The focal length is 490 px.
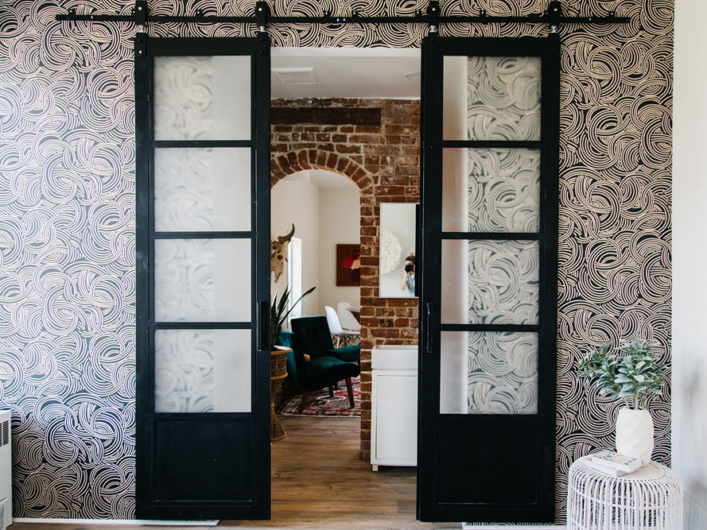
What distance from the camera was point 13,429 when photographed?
262cm

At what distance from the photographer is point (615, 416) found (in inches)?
99.5

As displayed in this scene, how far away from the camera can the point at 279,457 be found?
365cm

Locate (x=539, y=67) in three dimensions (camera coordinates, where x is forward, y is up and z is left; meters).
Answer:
(2.54, 1.03, -0.97)

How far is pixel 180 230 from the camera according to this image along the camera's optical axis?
8.48ft

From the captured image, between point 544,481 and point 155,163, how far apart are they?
8.58 feet

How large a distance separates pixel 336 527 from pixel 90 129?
8.16 ft

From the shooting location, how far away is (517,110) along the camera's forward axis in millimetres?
2543

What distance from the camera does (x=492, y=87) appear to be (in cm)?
255

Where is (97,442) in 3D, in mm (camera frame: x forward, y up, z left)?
(2607, -940, 1357)

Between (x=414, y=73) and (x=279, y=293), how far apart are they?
3208mm

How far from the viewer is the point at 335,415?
469 cm

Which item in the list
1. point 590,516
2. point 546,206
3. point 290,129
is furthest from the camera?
point 290,129

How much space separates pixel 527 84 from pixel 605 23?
19.7 inches

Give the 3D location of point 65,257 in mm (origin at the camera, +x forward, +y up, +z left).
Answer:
(2613, 42, 1528)

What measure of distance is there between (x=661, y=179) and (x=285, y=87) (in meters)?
2.62

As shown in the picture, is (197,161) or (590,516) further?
(197,161)

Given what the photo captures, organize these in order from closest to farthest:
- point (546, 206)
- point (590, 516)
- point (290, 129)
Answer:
1. point (590, 516)
2. point (546, 206)
3. point (290, 129)

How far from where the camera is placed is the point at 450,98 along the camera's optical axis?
255 centimetres

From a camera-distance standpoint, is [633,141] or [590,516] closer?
[590,516]

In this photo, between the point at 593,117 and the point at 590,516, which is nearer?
the point at 590,516

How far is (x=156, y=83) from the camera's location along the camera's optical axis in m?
2.58

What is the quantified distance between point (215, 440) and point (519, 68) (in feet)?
8.24
